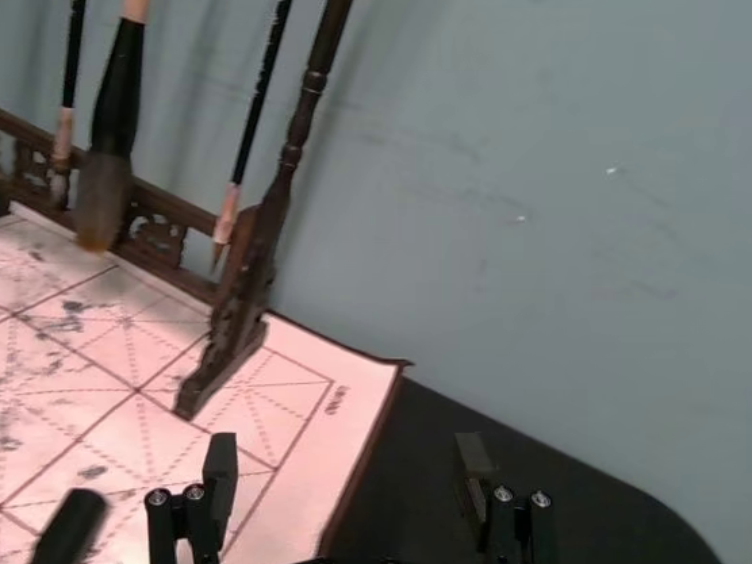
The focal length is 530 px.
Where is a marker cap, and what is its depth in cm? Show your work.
Pixel: (58, 541)
Opposite edges: (43, 530), (84, 553)
Size in the image = √((84 - 43)² + (553 - 530)²) = 47 px
Real size ≈ 2.0 cm
Depth = focal length × real size / size in the image = 530 × 2.0 / 47 = 22.6 cm
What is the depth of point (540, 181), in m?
0.36
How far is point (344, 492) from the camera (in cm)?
30.7
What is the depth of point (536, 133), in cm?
35.4
